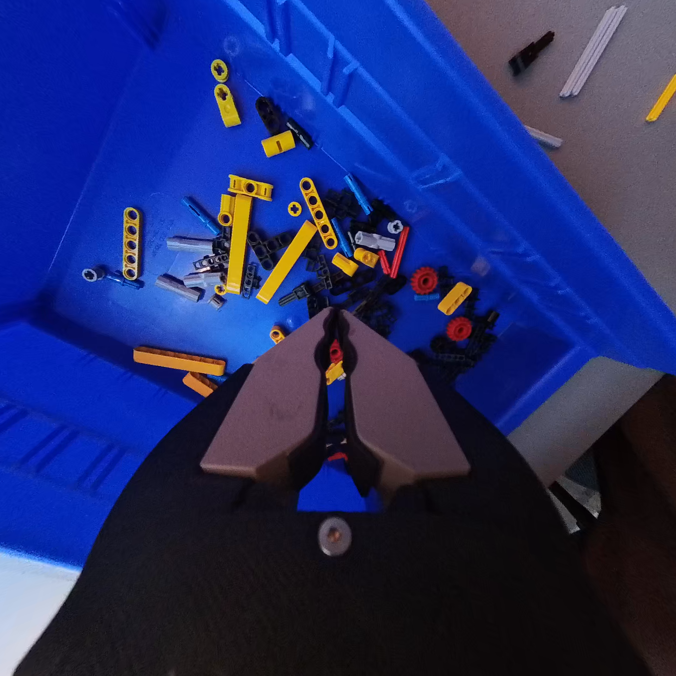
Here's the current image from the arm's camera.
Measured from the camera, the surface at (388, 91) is 8.4cm away.
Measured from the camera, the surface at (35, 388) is 14.8cm away.
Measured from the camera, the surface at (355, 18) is 7.0cm away.
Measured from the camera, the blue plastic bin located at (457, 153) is 8.9cm away.
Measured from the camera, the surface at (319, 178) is 15.9cm away.
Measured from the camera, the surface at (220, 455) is 6.7cm away.
